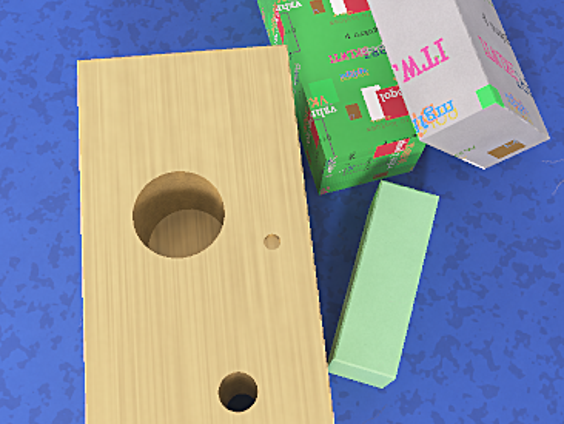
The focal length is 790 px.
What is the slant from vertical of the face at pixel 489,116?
0°
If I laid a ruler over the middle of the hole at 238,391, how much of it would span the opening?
0.013 meters
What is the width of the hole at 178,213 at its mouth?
0.032 meters
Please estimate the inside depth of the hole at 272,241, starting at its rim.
0.003 meters
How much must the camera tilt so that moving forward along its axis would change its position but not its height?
71°
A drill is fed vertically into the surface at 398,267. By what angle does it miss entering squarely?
0°
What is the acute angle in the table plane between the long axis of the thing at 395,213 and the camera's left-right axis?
73°
